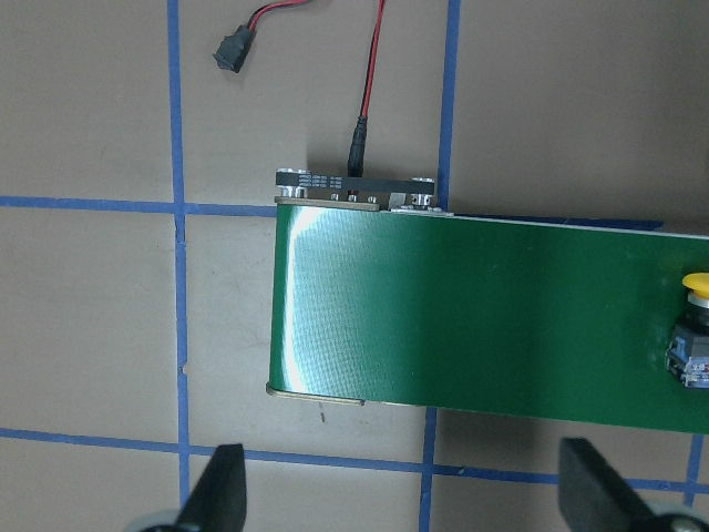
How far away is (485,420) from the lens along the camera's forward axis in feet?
1.55

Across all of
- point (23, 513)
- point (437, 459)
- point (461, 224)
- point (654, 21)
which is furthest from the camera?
point (23, 513)

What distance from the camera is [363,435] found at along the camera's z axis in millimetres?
486

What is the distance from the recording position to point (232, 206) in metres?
0.46

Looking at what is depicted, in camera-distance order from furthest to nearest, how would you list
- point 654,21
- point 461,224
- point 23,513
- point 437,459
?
point 23,513 → point 437,459 → point 654,21 → point 461,224

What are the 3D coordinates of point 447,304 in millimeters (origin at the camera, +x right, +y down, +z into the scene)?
(67, 27, 387)

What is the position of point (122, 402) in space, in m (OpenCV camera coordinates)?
(-0.230, 0.132, 0.503)

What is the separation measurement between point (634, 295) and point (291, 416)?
0.31 m

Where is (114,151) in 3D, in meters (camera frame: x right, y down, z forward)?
(-0.219, -0.105, 0.463)

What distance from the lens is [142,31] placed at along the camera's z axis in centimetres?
44.4

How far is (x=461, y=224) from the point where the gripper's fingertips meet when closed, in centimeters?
24.2

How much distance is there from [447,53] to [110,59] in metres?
0.29

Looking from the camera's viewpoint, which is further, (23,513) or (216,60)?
(23,513)

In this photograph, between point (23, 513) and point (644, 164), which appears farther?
point (23, 513)

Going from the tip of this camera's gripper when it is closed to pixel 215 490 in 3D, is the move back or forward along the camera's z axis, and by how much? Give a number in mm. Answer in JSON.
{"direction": "back", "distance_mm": 41}

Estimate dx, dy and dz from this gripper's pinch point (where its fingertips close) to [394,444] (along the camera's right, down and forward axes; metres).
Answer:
(0.023, 0.109, 0.324)

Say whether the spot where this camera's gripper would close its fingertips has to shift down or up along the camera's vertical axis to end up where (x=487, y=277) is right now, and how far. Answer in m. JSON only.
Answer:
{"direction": "up", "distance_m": 0.050}

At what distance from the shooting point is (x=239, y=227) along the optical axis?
0.46 m

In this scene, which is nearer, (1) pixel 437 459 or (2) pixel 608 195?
(2) pixel 608 195

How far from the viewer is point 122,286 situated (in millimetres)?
483

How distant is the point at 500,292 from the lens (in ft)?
1.25

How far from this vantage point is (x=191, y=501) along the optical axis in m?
0.12

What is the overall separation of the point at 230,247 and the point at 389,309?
0.17m

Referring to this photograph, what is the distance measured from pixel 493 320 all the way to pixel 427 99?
19.2 cm

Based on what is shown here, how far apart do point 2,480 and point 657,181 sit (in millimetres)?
692

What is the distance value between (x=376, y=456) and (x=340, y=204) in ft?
0.83

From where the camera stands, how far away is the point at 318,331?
397 millimetres
